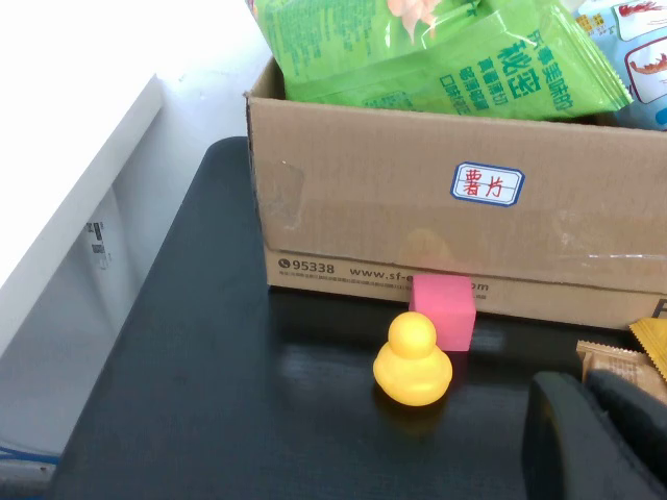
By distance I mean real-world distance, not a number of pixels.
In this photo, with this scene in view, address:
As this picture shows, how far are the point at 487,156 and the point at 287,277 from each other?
0.165 meters

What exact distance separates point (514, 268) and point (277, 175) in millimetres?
160

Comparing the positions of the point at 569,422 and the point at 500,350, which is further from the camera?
the point at 500,350

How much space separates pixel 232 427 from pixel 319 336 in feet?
0.282

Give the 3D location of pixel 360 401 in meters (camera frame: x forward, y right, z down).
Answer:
(0.373, 0.018, 0.085)

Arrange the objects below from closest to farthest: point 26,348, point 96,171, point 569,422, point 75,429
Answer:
1. point 569,422
2. point 75,429
3. point 96,171
4. point 26,348

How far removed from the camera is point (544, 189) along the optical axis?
1.175 ft

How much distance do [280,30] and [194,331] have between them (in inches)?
7.80

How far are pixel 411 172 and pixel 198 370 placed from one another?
178 millimetres

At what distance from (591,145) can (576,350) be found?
0.140 metres

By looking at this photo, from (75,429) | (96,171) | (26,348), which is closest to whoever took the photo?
(75,429)

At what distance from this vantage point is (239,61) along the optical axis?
0.574 meters

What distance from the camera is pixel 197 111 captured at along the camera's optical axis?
23.95 inches

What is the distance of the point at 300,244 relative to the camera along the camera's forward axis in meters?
0.418

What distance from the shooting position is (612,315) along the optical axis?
41.2 cm

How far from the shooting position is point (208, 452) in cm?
34.6

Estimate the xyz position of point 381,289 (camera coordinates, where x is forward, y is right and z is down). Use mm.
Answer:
(433, 36, 21)

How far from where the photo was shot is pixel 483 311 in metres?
0.432

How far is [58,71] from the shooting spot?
593mm

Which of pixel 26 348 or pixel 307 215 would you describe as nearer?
pixel 307 215

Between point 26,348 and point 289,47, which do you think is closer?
point 289,47

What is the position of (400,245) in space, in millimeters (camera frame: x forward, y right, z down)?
(404, 46, -8)

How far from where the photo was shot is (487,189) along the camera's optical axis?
1.196 feet
